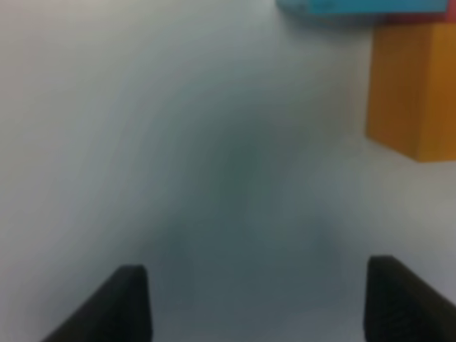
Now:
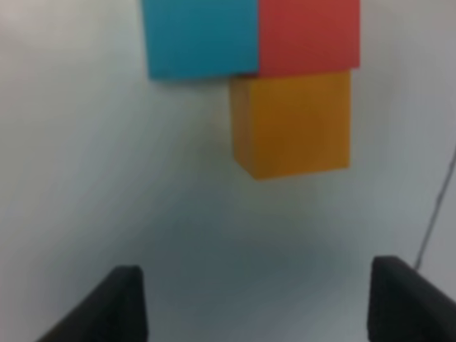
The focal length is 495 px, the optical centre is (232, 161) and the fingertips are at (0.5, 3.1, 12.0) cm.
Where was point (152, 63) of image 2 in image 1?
out of view
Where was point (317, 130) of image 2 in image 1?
out of view
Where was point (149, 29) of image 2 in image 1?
out of view
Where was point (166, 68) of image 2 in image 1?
out of view
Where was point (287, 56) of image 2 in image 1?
out of view
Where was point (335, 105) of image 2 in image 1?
out of view
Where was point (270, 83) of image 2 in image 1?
out of view
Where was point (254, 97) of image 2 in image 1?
[436, 44]
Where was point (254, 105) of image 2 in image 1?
[434, 55]
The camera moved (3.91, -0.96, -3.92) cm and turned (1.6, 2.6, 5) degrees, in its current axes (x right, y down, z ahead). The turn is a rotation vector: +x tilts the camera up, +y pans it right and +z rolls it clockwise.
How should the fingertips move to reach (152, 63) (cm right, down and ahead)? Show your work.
Match in image 1: out of view, so can't triangulate
Estimated depth ~ 16.9 cm
Right of the camera = (x - centre x) * depth / focal length = (152 - 232) * 16.9 / 495 = -2.7 cm
Down from the camera = (y - centre y) * depth / focal length = (63 - 161) * 16.9 / 495 = -3.3 cm
Offset = (right, down, depth) - fingertips = (-2.7, -3.3, 16.9) - (0.5, 3.1, 12.0) = (-3.2, -6.4, 4.9) cm
Between the fingers? no
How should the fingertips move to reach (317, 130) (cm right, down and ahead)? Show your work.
Match in image 1: out of view, so can't triangulate
Estimated depth ~ 18.9 cm
Right of the camera = (x - centre x) * depth / focal length = (317 - 232) * 18.9 / 495 = 3.2 cm
Down from the camera = (y - centre y) * depth / focal length = (130 - 161) * 18.9 / 495 = -1.2 cm
Offset = (right, down, depth) - fingertips = (3.2, -1.2, 18.9) - (0.5, 3.1, 12.0) = (2.7, -4.3, 6.9) cm
Between the fingers? no
